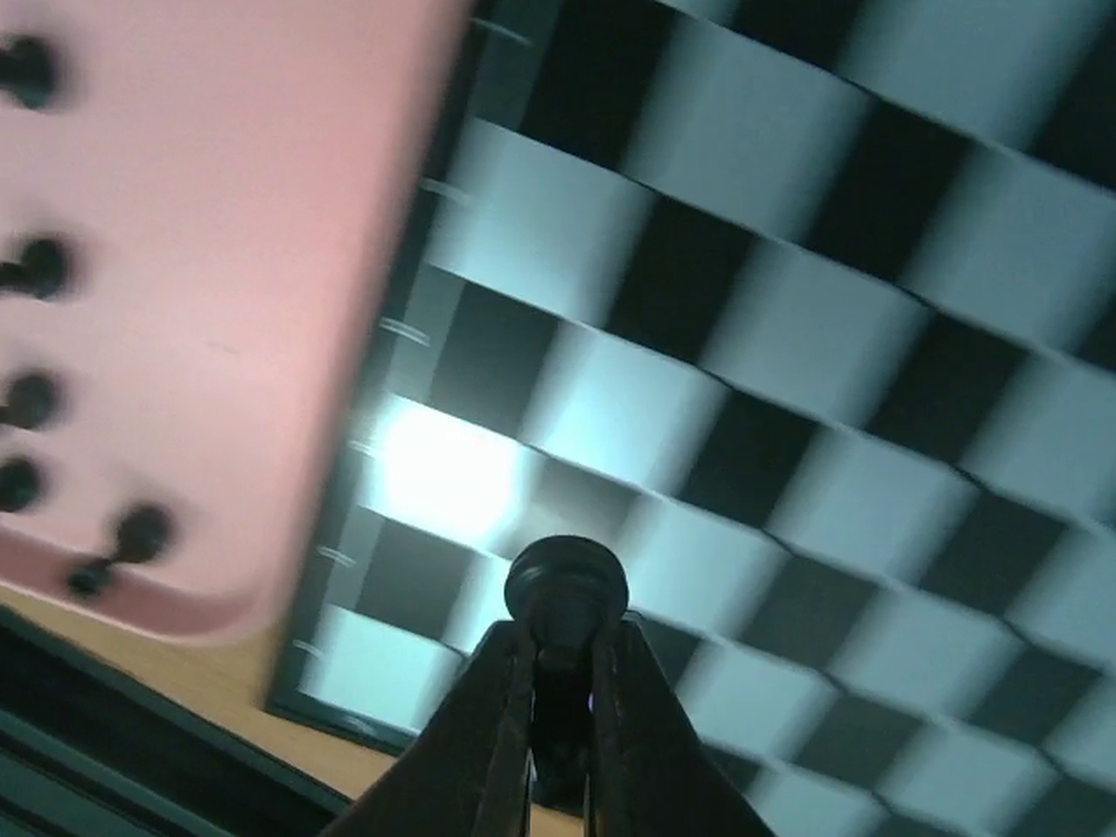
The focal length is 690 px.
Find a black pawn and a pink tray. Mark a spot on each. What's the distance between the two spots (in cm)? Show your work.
Black pawn: at (40, 79), depth ≈ 14.8 cm
Pink tray: at (222, 166), depth ≈ 15.6 cm
Gap across the image ≈ 3.9 cm
Depth gap = 15.6 - 14.8 = 0.8 cm
Distance = sqrt(gap across the image^2 + depth gap^2) = sqrt(3.9^2 + 0.8^2) = 4.0 cm
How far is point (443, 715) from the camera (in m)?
0.063
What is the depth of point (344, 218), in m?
0.158
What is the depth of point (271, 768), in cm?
22.5
